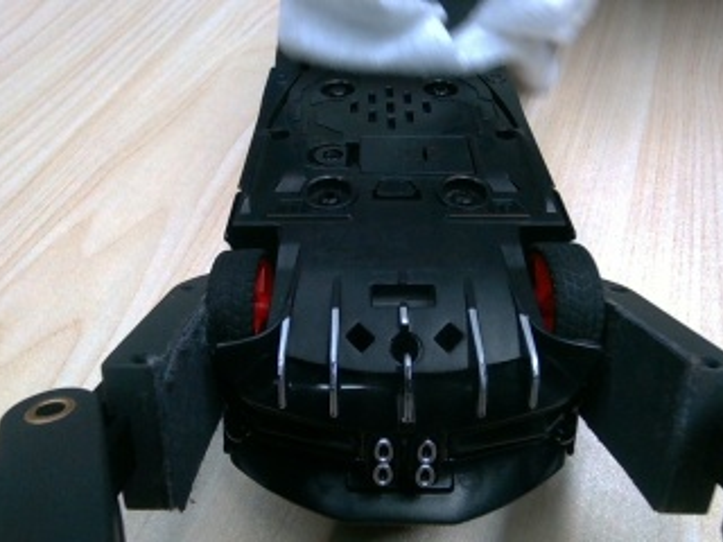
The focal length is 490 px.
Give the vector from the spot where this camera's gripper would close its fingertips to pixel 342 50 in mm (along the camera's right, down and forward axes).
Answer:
(-12, -61, 5)

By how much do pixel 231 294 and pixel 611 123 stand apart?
0.460ft

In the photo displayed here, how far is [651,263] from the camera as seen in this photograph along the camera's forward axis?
0.131 metres

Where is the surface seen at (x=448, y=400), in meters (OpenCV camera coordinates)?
(0.012, 0.018, 0.069)

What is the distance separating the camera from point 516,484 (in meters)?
0.077

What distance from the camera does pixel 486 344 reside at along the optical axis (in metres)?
0.070

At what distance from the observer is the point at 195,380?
71mm

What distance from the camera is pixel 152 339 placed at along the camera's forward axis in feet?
0.215

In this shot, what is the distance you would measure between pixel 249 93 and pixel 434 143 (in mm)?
106

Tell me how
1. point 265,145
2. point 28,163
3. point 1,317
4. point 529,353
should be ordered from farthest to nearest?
point 28,163
point 1,317
point 265,145
point 529,353

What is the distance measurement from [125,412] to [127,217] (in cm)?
10.7

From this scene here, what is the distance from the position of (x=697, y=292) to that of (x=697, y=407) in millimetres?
77

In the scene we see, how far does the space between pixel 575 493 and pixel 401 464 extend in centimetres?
5.3

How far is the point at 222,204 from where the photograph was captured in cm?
15.3

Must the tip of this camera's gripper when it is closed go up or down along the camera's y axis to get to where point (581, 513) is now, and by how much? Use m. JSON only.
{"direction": "down", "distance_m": 0.043}

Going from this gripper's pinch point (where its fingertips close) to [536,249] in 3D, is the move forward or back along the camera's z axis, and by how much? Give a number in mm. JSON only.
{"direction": "back", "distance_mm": 32}

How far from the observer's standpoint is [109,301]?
0.449 feet

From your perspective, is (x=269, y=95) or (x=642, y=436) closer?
(x=642, y=436)

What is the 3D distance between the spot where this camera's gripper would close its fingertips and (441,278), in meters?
0.039

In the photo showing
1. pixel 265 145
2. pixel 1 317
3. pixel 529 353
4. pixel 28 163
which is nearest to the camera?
pixel 529 353

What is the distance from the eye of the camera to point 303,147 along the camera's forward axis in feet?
0.323

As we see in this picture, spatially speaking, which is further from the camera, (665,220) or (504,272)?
(665,220)

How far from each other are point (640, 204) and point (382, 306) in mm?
106

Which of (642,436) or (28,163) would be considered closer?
(642,436)

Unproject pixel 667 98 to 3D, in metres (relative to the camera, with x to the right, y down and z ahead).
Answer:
(0.102, -0.057, 0.163)

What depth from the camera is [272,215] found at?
0.086 meters

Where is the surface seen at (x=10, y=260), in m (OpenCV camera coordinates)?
(-0.107, -0.003, 0.147)
